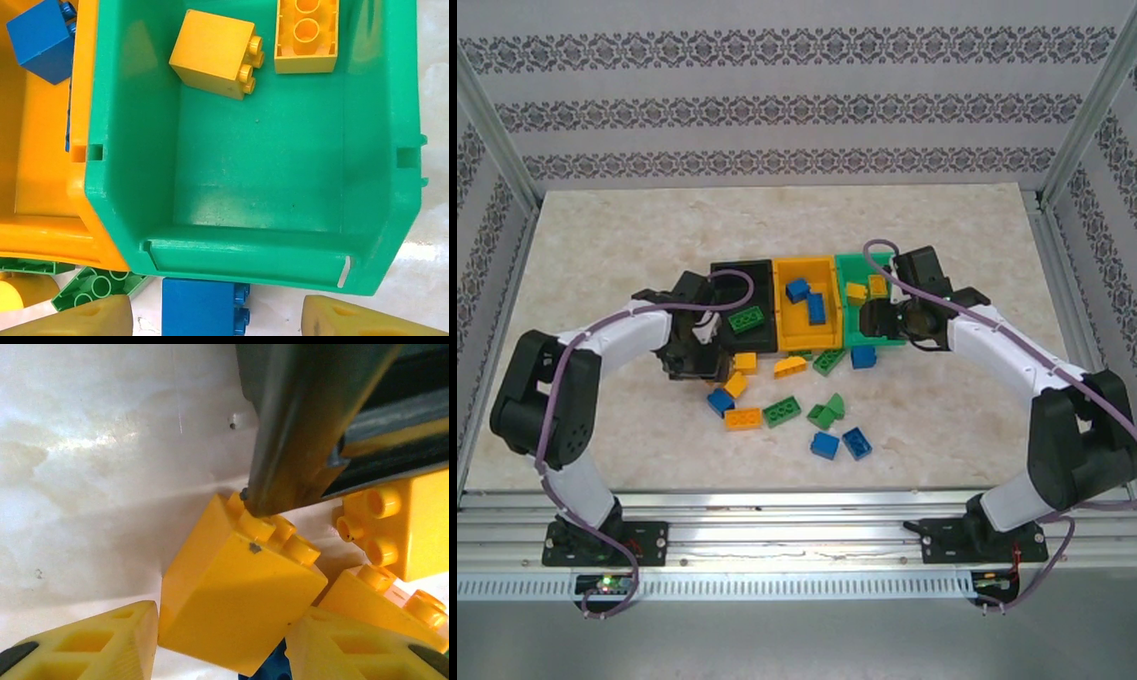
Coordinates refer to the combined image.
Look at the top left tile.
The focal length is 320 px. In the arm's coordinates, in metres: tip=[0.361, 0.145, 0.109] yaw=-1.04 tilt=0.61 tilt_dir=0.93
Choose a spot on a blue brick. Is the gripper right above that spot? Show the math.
Blue brick: pixel (203, 310)
Where the gripper would land: (250, 276)
Gap right in the image ≈ -0.025 m
Gap up in the image ≈ -0.018 m
Image right, in the arm's axes = (cos(yaw), sin(yaw)) = (cos(-1.04), sin(-1.04)) = (0.506, -0.862)
Image up, in the arm's axes = (-sin(yaw), cos(yaw)) = (0.862, 0.506)
Move = gap right × image right + gap up × image up = -0.025 × (0.506, -0.862) + (-0.018) × (0.862, 0.506) = (-0.028, 0.012) m
New position = tip + move = (0.361, 0.145) + (-0.028, 0.012) = (0.333, 0.157) m
Length of the move = √((-0.028)² + 0.012²) = 0.030 m
Lined up (within 0.02 m)? 0.030 ≥ 0.02, so no
